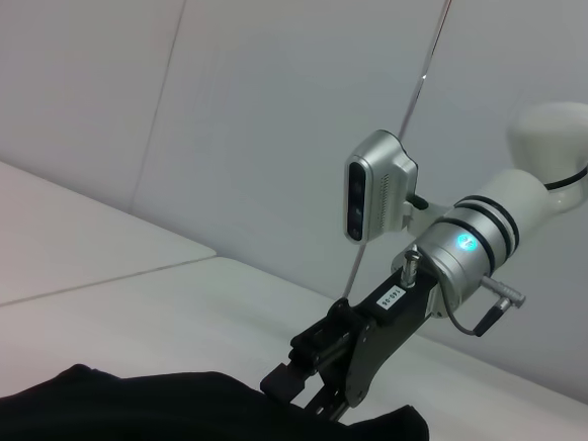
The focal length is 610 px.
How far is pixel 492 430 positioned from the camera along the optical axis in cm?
60.5

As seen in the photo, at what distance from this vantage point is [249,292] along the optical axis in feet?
2.58

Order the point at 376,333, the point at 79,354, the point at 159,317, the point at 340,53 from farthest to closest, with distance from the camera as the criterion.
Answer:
the point at 340,53, the point at 159,317, the point at 79,354, the point at 376,333

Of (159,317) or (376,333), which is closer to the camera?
(376,333)

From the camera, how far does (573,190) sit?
0.52m

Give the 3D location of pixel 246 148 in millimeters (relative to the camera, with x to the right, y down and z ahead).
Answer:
(-71, -108, 917)

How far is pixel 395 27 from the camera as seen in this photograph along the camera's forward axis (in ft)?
2.75

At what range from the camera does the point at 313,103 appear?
0.88 m

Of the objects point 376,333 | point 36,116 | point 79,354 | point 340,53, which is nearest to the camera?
point 376,333

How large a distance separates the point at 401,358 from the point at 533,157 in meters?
0.30

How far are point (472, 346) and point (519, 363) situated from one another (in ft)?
0.21

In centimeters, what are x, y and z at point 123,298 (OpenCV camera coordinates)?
(-17.4, 8.0, 63.2)

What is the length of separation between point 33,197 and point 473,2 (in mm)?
661

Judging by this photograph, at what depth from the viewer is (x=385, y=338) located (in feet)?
1.38

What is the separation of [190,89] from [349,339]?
0.63 m

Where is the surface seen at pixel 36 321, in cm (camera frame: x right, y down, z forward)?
(-21.7, 8.5, 52.6)

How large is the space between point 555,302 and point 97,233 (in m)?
0.61

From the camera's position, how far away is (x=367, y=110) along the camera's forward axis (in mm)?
860

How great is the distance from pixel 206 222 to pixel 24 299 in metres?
0.41

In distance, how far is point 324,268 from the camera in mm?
899

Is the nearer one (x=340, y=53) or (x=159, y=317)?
(x=159, y=317)

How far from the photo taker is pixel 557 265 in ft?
2.65

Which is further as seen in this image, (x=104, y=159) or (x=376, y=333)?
(x=104, y=159)
